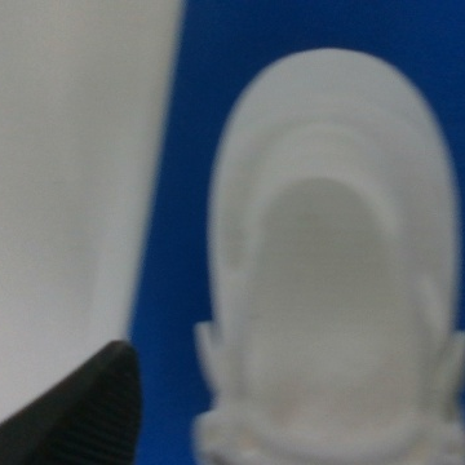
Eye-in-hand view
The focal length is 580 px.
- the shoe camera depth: 13.2 cm
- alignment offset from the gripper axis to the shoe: 0.7 cm to the right, 2.2 cm up
